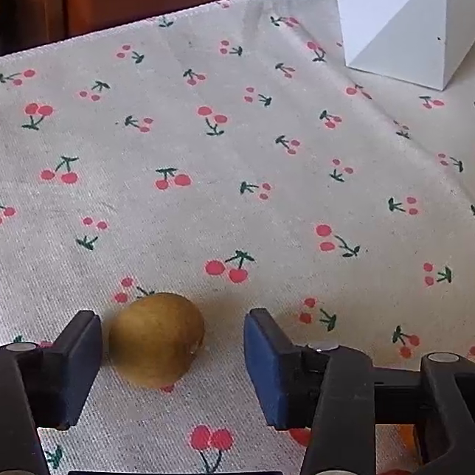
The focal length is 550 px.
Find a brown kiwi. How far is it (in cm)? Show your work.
Location: (157, 338)
Endpoints: (155, 293), (155, 389)
Size in pixels = 389 − 293 = 96 px
True size ≈ 2.8 cm
Distance = focal length × true size / size in pixels = 550 × 2.8 / 96 = 16.0 cm
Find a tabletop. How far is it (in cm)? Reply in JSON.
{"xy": [249, 154], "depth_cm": 22.9}
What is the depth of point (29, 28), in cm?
33.9
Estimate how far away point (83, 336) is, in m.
0.128
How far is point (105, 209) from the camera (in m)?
0.203
